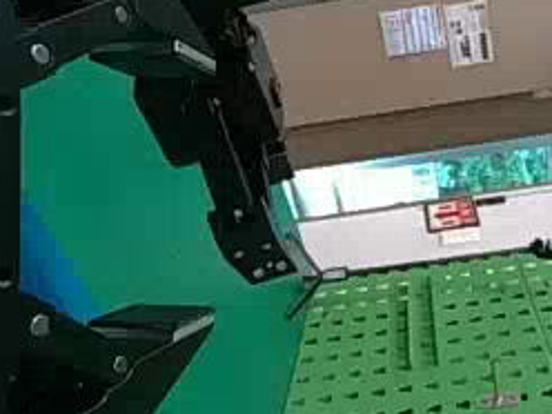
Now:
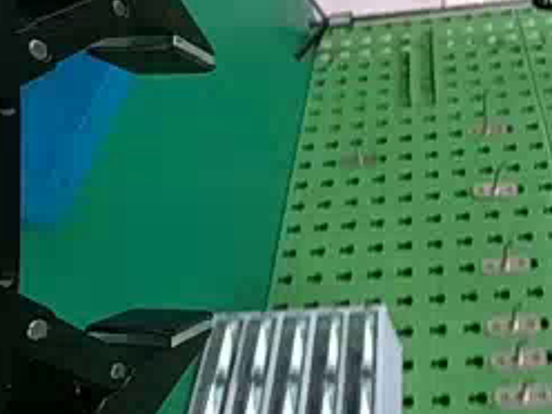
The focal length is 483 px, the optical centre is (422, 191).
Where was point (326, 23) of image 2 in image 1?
[320, 277]
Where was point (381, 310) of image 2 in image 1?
out of view
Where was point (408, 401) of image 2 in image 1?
out of view
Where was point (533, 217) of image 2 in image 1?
out of view
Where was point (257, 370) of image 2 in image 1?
out of view
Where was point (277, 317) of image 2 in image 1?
out of view
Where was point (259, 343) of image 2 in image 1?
out of view
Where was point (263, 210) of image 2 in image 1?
out of view
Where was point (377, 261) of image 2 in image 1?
out of view
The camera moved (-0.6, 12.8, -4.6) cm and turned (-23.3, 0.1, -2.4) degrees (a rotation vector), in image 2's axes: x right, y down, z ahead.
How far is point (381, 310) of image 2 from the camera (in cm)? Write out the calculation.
Match in image 1: out of view, so can't triangulate
Depth by eye ≈ 57.7 cm
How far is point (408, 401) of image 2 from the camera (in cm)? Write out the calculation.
Match in image 1: out of view, so can't triangulate
Depth by eye ≈ 65.9 cm
